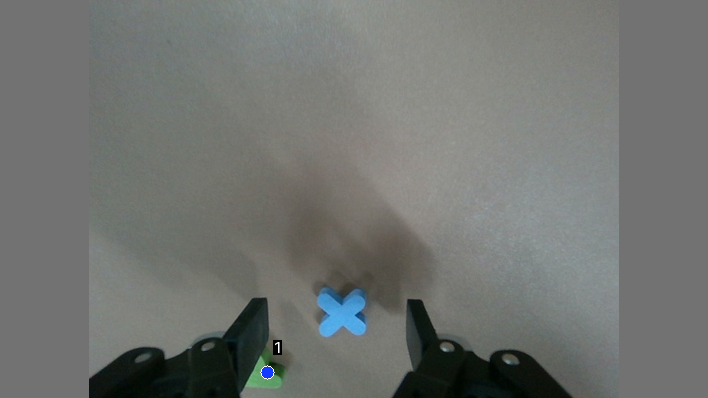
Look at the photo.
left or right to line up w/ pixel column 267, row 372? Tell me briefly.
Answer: Left!
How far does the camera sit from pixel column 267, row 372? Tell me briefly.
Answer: 17.2cm from the camera.
